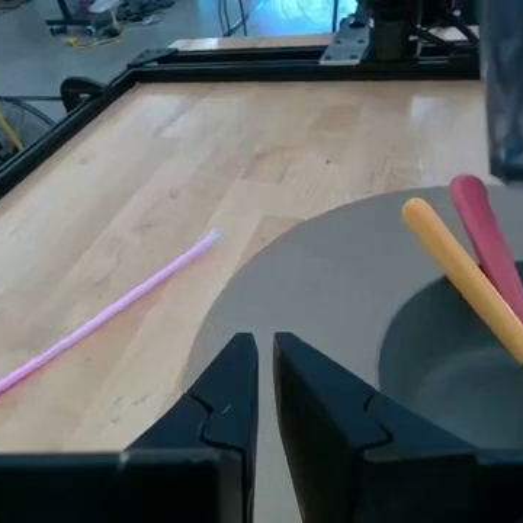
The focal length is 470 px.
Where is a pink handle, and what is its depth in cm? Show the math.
Location: (468, 191)
Opposite edges: (461, 175), (518, 316)
Size in pixels = sqrt((518 - 461)^2 + (316 - 175)^2) = 152 px
True size ≈ 8.0 cm
Depth = focal length * true size / size in pixels = 470 * 8.0 / 152 = 24.7 cm
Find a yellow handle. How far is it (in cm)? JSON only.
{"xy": [455, 262], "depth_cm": 23.1}
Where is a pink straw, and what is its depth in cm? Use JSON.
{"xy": [201, 247], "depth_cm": 39.2}
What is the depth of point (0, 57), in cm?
439.4
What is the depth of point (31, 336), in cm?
35.4
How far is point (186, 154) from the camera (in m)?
0.520
